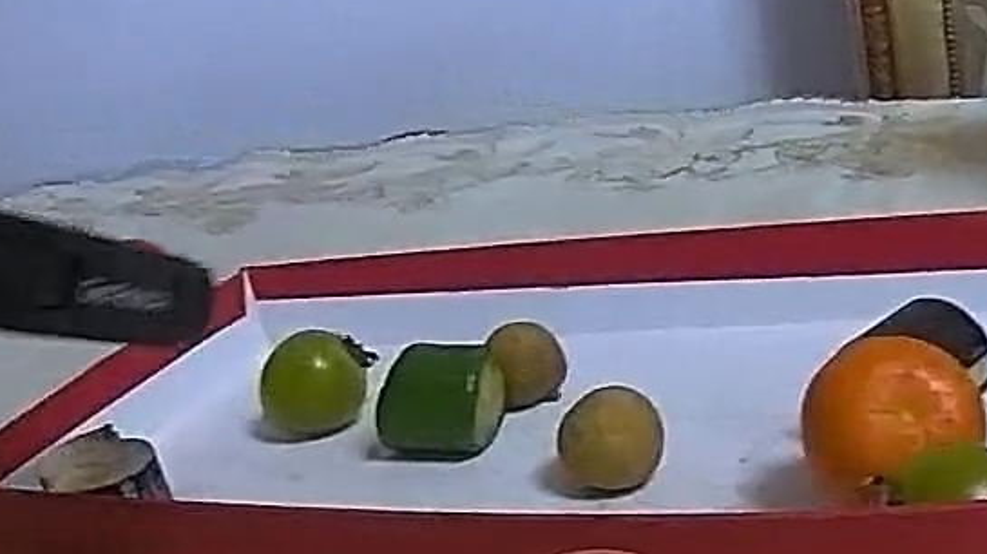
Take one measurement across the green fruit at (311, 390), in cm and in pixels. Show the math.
Physical size ~ 3.5 cm
Opposite edges: (301, 439), (324, 331)
Size in the image = sqrt((324 - 301)**2 + (439 - 331)**2) = 110 px
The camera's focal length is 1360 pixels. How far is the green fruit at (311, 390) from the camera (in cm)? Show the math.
Depth = focal length * physical size / size in the image = 1360 * 3.5 / 110 = 43.3 cm
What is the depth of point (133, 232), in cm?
77.0
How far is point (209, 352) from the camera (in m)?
0.488
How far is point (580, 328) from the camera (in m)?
0.476
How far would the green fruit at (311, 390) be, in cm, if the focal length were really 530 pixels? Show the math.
Depth = focal length * physical size / size in the image = 530 * 3.5 / 110 = 16.9 cm
